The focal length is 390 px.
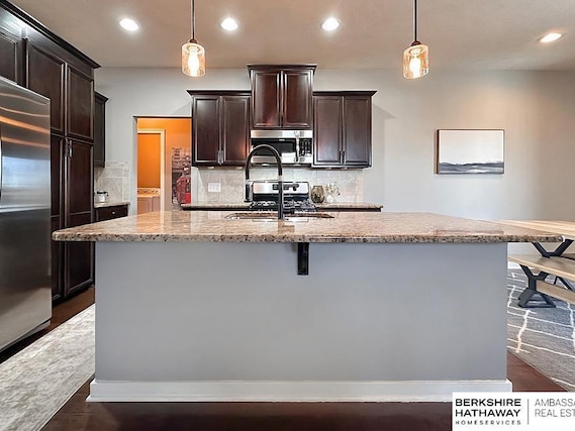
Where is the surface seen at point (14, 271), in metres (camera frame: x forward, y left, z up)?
(2.41, 1.73, -0.35)

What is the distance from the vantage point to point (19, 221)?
8.04ft

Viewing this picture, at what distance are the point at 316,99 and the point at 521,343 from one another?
320cm

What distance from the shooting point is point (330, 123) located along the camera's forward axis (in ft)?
15.1

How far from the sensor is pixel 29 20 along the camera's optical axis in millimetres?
2872

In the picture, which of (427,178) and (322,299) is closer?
(322,299)

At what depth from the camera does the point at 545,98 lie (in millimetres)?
5145

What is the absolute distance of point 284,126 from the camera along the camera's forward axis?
4.43 m

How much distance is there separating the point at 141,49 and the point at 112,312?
347 cm

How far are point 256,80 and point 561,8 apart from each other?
290 centimetres

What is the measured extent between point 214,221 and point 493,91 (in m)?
4.65

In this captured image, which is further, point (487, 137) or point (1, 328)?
point (487, 137)

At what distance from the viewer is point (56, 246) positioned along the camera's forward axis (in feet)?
10.9

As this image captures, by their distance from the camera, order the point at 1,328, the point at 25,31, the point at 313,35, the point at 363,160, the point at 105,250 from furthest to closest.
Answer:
the point at 363,160
the point at 313,35
the point at 25,31
the point at 1,328
the point at 105,250

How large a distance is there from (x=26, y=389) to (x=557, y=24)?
505 centimetres

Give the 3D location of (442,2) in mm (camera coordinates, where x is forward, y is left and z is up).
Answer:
(3238, -1276, 1763)

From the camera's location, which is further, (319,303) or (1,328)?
(1,328)

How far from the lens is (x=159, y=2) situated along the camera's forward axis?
318 centimetres

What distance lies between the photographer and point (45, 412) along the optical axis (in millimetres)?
1780

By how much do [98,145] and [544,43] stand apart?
5191 mm

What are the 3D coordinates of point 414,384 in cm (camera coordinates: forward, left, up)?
(189, -62, -82)

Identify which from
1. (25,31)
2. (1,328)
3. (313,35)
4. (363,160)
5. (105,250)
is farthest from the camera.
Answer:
(363,160)

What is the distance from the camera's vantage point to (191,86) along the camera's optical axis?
195 inches
